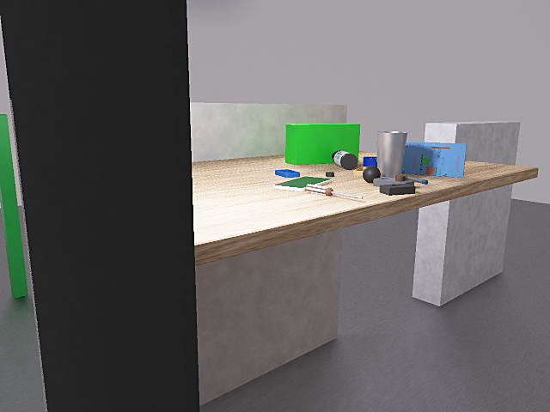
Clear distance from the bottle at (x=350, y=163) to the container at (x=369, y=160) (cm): 3.8 cm
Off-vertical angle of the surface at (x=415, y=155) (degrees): 0°
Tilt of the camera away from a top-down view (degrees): 78°
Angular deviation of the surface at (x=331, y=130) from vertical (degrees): 0°
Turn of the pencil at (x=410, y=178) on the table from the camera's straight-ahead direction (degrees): 19°
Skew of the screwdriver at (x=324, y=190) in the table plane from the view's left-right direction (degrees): 48°
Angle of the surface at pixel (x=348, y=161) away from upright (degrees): 0°
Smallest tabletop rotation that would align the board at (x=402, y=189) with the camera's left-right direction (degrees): 20°
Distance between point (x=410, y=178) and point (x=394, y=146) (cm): 9.6 cm
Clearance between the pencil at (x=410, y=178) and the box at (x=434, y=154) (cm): 7.2 cm
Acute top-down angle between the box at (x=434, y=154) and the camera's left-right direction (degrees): 26°
